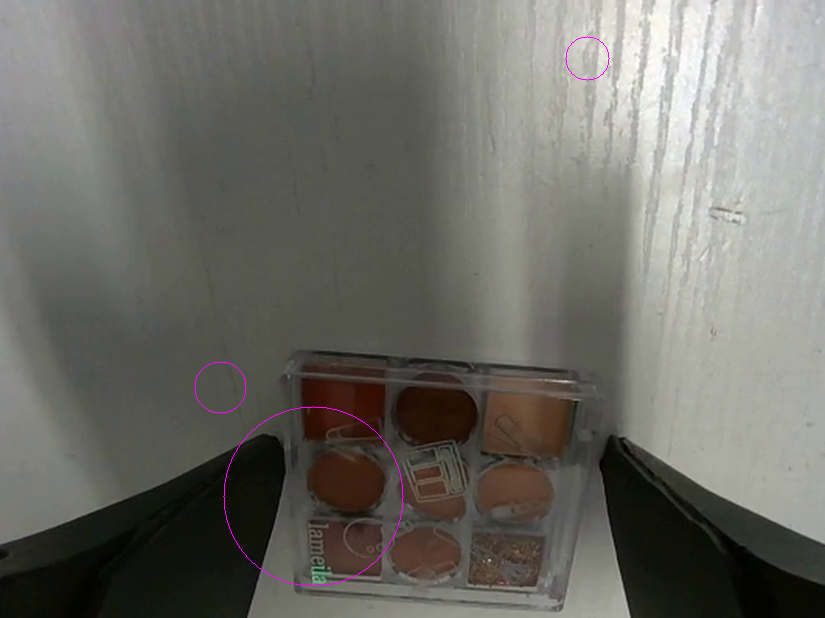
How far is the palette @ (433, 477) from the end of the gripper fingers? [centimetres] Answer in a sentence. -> The fingertips are 0.8 centimetres from the palette @ (433, 477).
